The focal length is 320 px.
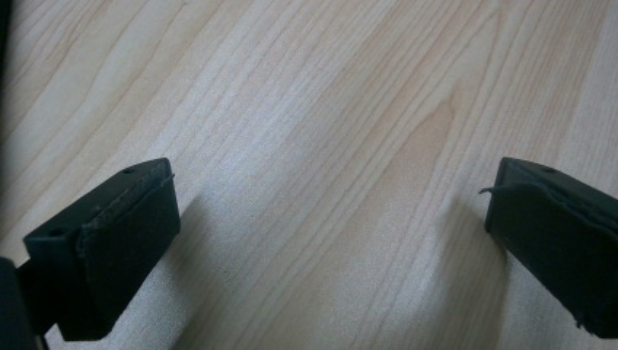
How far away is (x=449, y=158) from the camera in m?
0.106

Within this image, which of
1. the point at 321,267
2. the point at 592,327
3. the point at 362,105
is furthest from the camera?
the point at 362,105

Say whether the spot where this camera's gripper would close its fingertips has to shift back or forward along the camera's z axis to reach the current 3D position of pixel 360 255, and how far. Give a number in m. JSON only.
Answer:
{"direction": "back", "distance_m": 0.018}

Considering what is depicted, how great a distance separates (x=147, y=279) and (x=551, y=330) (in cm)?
11.5

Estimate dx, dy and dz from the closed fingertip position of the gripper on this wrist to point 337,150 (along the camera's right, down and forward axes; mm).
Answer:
(0, -10, -5)

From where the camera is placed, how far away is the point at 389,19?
0.423ft

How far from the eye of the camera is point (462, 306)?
0.291 ft

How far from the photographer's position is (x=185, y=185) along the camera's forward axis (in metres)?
0.102

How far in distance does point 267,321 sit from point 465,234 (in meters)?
0.064

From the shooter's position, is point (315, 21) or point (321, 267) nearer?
point (321, 267)

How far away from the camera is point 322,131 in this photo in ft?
0.357

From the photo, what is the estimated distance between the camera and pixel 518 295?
90mm

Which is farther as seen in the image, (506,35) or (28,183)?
(506,35)

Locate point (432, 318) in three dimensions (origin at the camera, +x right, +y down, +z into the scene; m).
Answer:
(0.034, 0.040, 0.087)

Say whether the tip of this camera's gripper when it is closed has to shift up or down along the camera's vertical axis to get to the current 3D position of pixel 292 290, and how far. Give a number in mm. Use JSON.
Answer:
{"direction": "down", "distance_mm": 31}

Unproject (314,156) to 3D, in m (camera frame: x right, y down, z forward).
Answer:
(0.002, -0.006, 0.105)

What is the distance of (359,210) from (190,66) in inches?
3.25

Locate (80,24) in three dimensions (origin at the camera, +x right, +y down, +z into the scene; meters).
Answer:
(-0.093, -0.062, 0.128)

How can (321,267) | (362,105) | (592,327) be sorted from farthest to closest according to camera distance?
(362,105) → (321,267) → (592,327)

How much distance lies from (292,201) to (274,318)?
0.034 m

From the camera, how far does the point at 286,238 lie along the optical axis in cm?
9.5

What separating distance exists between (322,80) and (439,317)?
0.282ft

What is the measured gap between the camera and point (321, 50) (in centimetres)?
12.2

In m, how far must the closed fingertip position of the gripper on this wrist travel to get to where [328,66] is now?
0.044

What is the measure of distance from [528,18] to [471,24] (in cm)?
2.4

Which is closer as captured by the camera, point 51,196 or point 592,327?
point 592,327

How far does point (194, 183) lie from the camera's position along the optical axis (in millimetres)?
102
